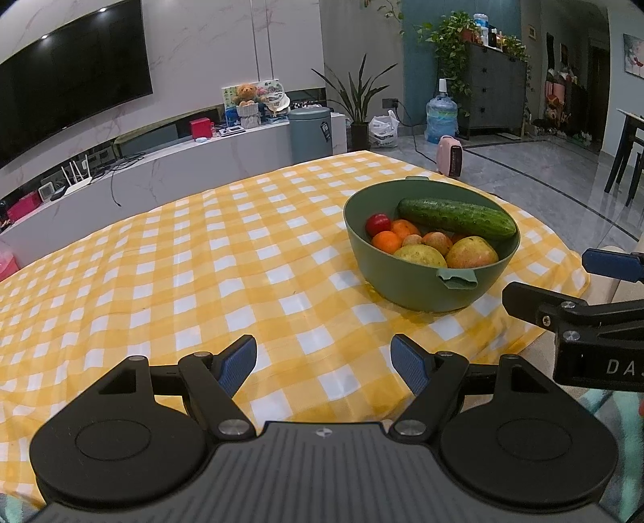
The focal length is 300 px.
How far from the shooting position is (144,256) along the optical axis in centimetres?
43.1

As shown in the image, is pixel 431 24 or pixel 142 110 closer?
pixel 142 110

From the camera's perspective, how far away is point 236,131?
1.667 m

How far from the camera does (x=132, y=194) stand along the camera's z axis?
4.883 feet

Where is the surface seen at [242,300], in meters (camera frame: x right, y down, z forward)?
(-0.093, 0.035, 0.338)

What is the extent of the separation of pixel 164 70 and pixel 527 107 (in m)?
4.130

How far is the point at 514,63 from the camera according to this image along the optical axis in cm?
214.1

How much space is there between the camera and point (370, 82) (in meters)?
2.017

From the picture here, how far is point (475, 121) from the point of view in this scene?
2357 millimetres

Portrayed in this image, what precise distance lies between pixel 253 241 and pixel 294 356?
222 mm

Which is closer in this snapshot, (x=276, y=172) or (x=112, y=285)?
(x=112, y=285)

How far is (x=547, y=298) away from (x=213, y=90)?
208.5 cm

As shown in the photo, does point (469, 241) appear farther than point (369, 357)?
Yes

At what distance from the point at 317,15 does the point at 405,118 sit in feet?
4.011

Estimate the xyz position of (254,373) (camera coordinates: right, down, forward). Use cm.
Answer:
(-6.3, 9.5, 25.8)

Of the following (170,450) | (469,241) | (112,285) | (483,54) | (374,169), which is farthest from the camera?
(483,54)

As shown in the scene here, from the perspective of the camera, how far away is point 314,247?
40.9cm

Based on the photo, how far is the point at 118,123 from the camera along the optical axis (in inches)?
55.60

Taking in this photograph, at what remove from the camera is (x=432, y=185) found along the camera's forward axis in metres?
0.380

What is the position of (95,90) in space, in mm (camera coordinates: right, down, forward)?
(-1347, -1066, 1148)

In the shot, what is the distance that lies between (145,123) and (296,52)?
3.725 feet

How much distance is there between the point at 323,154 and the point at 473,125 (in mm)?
1727

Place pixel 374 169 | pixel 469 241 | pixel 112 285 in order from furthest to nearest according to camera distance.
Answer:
pixel 374 169
pixel 112 285
pixel 469 241
